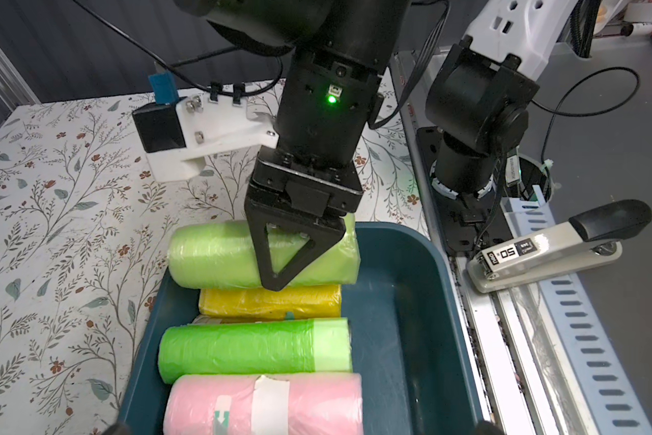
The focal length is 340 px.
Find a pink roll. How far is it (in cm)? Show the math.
Pixel: (211, 425)
Edges: (164, 420), (361, 420)
Span in pixels = 361 - 164 = 197 px
Physical span ≈ 12.7 cm
Distance from the camera = focal length * physical span / span in pixels = 340 * 12.7 / 197 = 21.9 cm
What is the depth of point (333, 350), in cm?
24.6
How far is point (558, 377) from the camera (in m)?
0.294
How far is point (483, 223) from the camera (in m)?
0.375
